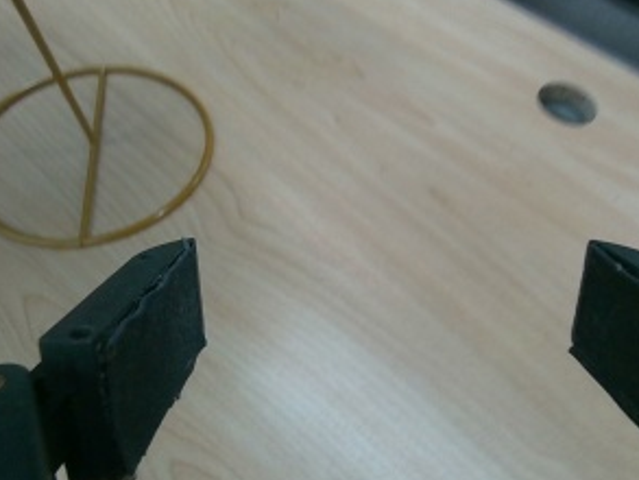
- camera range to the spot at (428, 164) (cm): 33
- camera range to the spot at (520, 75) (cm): 39
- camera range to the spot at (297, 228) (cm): 30
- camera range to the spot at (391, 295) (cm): 28
